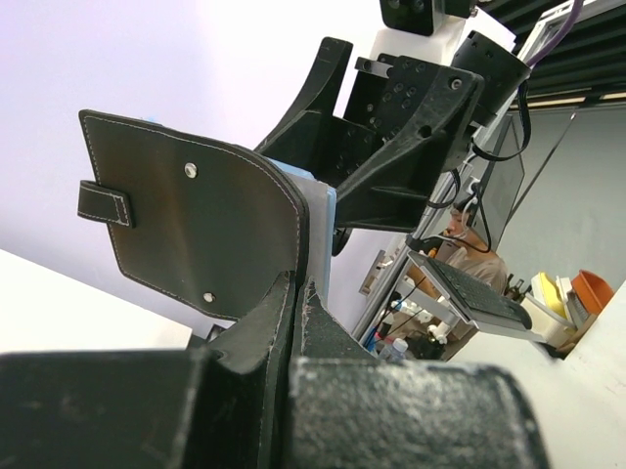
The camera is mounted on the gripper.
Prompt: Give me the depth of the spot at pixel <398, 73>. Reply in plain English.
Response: Estimated at 0.25 meters.

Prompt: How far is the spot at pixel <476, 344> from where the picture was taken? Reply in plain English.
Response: Approximately 2.97 meters.

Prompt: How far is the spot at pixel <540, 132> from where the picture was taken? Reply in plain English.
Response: Looks like 3.91 meters.

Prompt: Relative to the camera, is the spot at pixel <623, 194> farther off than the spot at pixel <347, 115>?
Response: Yes

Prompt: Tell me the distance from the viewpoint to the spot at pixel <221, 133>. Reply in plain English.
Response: Maybe 0.79 meters.

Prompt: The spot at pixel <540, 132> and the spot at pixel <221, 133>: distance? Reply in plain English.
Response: Around 4.12 meters, point to point.

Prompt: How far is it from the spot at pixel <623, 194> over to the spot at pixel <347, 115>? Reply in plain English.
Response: It comes to 3.34 meters.

